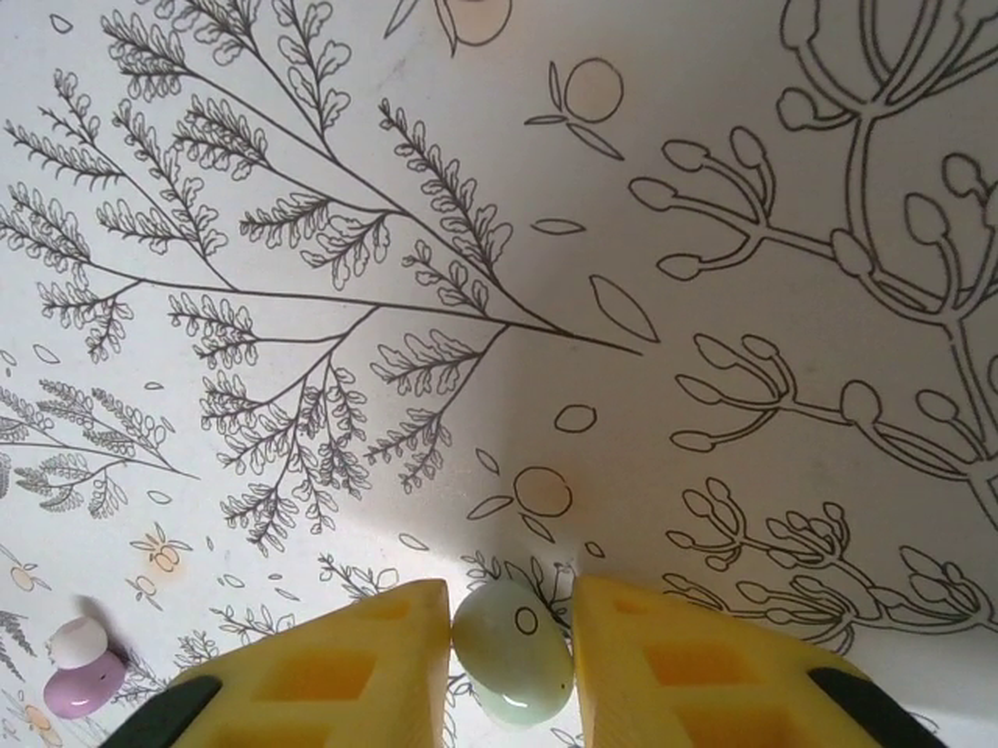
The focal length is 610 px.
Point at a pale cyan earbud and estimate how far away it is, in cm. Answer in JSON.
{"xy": [515, 663], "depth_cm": 9.1}
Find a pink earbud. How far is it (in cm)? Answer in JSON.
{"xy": [83, 672], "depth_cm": 15.1}
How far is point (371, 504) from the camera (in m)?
0.105
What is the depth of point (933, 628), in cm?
7.7
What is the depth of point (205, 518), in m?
0.125
